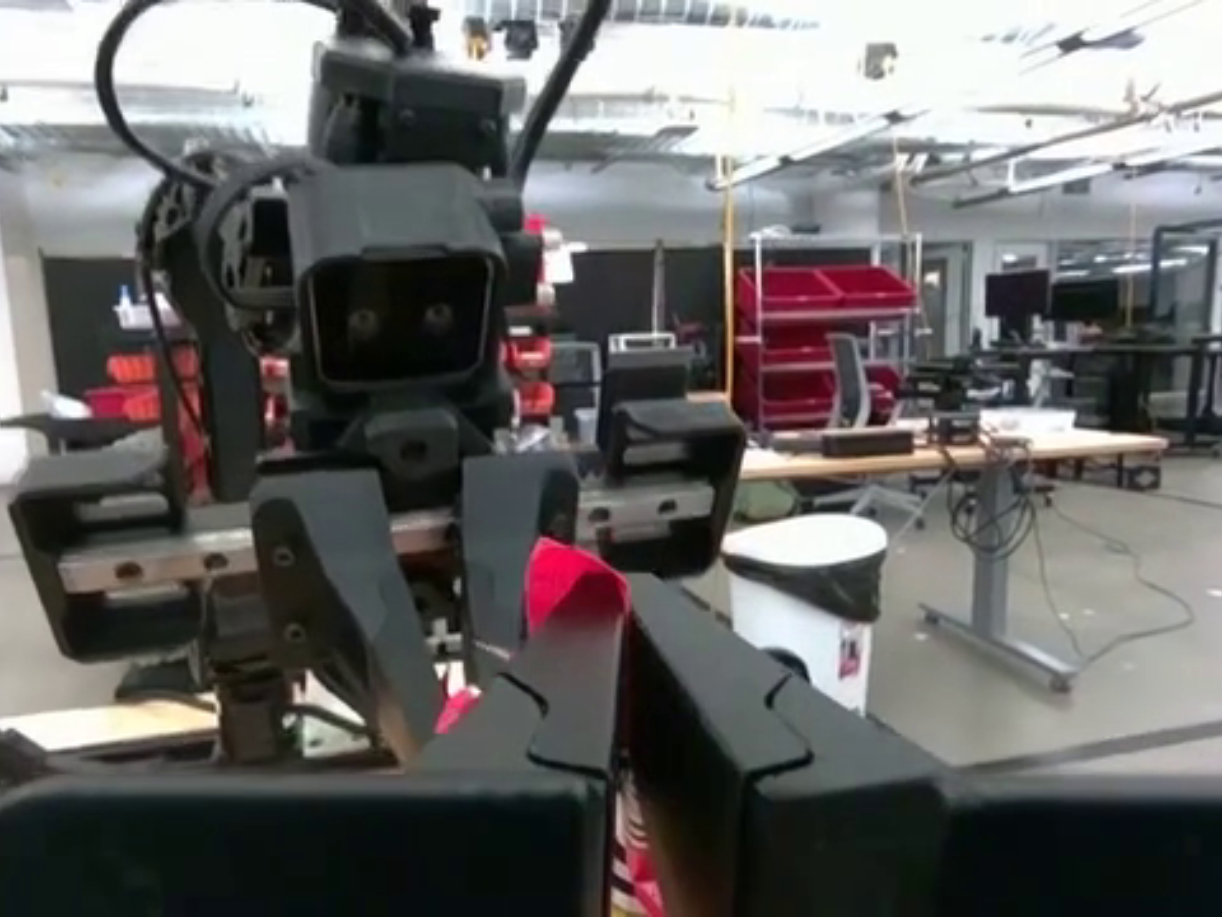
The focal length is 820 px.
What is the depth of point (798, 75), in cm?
478.7
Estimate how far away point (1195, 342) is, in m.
5.178
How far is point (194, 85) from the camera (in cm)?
430.3
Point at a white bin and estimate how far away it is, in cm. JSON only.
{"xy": [803, 561], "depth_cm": 205.9}
